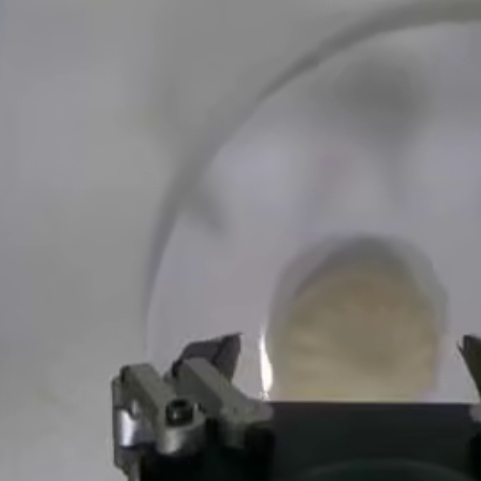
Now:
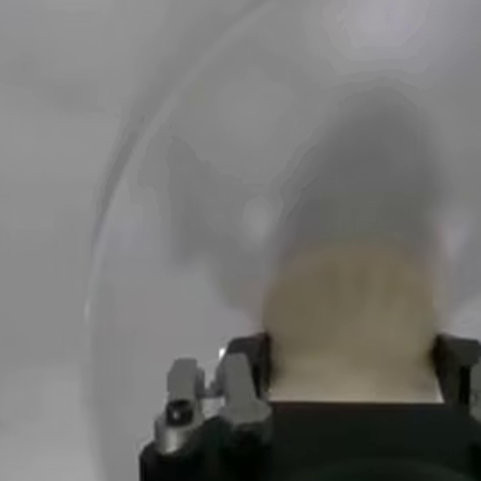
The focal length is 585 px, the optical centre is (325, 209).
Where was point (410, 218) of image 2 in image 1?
[402, 249]
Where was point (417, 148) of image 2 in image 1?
[410, 194]
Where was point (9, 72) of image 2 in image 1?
[83, 122]
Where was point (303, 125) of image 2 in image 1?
[320, 173]
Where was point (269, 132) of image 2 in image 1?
[293, 178]
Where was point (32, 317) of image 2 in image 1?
[94, 322]
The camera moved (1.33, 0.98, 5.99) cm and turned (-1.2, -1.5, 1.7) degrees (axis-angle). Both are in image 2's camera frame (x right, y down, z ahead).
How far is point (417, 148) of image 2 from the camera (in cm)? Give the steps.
Match in image 1: (410, 194)
Lens distortion: small
Without the rotation = (410, 194) rotated by (1.2, 1.5, -1.7) degrees = (425, 179)
Shift in y = 179 - 148 = 31 px
Pixels from centre = 179 - 209 = -30 px
Depth = (focal length * move down - pixels from centre * move ahead) / shift = (585 * 0.98 - (-30) * 5.99) / 31 = (573.3 - (-179.7)) / 31 = 753 / 31 = 24.3 cm
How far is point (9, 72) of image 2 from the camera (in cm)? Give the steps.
Match in image 1: (83, 122)
Lens distortion: small
Without the rotation = (83, 122) rotated by (1.2, 1.5, -1.7) degrees = (97, 117)
Shift in x = 97 - 9 = 88 px
Pixels from centre = 97 - 325 = -228 px
Depth = (focal length * move right - pixels from centre * move ahead) / shift = (585 * 1.33 - (-228) * 5.99) / 88 = (778.05 - (-1365.72)) / 88 = 2143.77 / 88 = 24.4 cm
